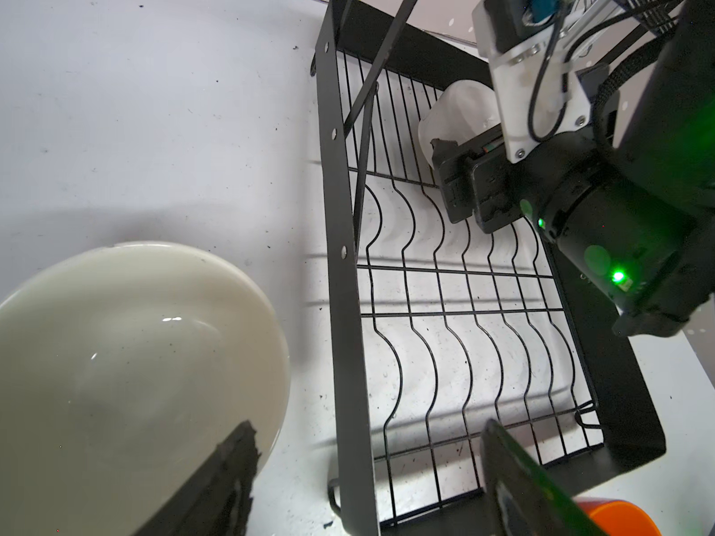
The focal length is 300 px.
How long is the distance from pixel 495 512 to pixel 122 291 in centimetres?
17.2

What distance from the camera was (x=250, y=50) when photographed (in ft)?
1.001

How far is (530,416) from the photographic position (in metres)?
0.276

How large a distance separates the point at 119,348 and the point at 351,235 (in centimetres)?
13.9

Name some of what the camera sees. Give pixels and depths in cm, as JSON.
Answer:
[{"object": "cream bowl", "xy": [102, 370], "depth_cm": 16.0}]

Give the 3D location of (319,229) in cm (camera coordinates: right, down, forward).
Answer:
(-3.3, -3.2, 26.5)

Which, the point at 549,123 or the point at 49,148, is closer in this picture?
the point at 549,123

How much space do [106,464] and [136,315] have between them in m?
0.065

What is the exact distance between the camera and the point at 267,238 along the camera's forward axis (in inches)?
9.60

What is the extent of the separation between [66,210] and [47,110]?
76 mm

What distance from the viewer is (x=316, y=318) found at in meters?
0.237

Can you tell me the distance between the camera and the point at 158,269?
14.7cm

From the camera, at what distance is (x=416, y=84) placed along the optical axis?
1.213 ft

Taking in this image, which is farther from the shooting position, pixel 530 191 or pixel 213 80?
pixel 213 80

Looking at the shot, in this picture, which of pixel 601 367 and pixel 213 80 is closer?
pixel 213 80

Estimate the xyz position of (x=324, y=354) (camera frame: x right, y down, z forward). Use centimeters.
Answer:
(-2.4, 6.1, 23.0)

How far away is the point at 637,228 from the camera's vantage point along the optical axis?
0.454 feet

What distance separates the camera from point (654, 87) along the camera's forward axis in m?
0.117
